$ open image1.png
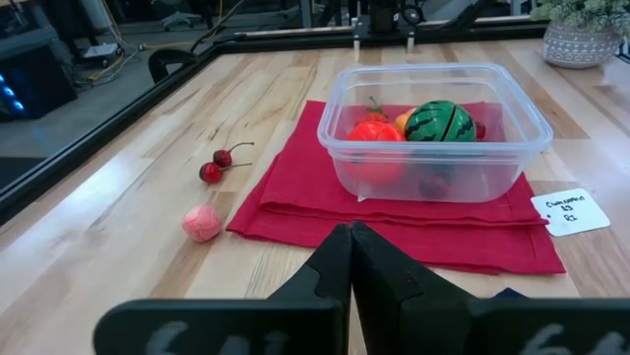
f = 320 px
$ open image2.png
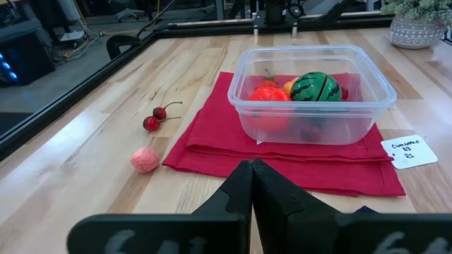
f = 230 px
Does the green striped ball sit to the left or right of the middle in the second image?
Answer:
right
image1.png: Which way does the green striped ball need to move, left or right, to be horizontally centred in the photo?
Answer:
left
